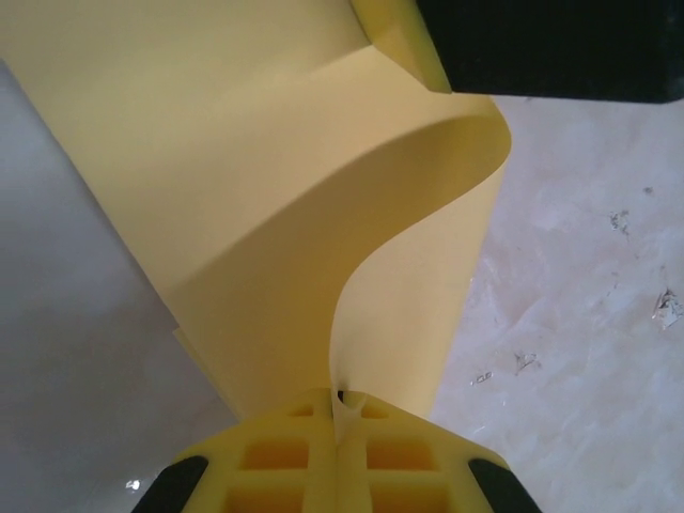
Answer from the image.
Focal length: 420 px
**Question:** How far away does the spot at [87, 417] sit from the point where this was shot (centimeters)?
**Answer:** Somewhere near 9.3 cm.

**Question:** Which sits further from the lens, the sheet near [246, 192] or the spot at [504, 323]? If something is missing from the image, reply "unknown".
**Answer:** The spot at [504, 323] is the farther one.

